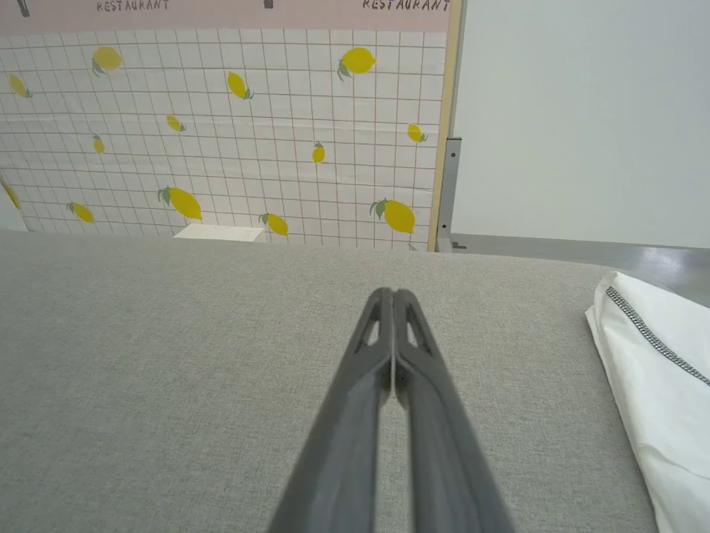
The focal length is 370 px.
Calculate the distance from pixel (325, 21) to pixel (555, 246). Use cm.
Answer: 92.3 cm
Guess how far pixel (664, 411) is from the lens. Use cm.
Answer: 20.8 cm
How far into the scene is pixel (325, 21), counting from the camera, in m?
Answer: 0.755 m
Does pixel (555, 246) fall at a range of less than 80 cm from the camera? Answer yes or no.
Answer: No
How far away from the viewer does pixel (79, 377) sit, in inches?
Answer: 10.9 in
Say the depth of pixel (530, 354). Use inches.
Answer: 11.2 in
